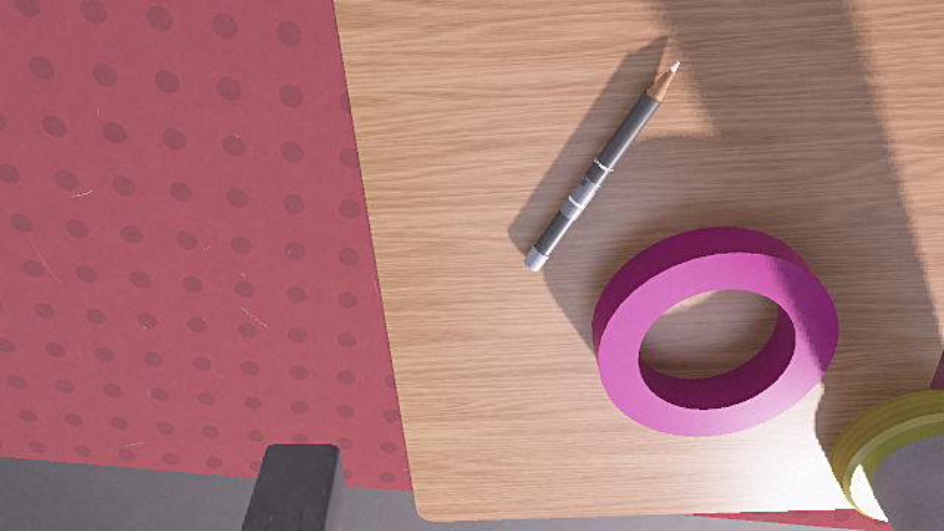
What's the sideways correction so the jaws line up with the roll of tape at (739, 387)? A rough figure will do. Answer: Right: 11 cm.
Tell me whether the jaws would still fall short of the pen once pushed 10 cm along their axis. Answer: Yes.
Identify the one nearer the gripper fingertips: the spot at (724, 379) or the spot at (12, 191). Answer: The spot at (724, 379).
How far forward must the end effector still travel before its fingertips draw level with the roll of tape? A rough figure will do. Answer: ~20 cm.
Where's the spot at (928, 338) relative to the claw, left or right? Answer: Right.
